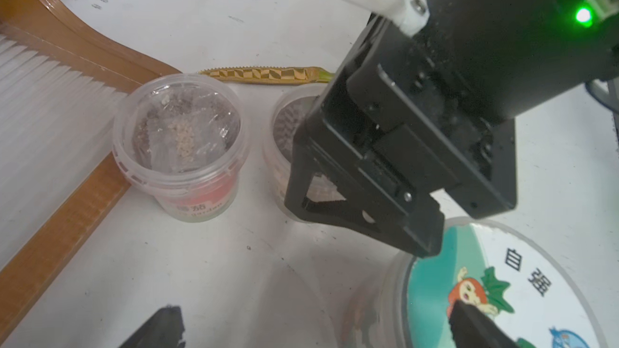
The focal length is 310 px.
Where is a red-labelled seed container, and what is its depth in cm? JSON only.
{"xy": [180, 125], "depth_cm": 17.1}
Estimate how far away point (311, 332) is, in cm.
18.2
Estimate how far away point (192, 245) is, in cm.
19.7
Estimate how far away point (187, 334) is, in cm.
17.3
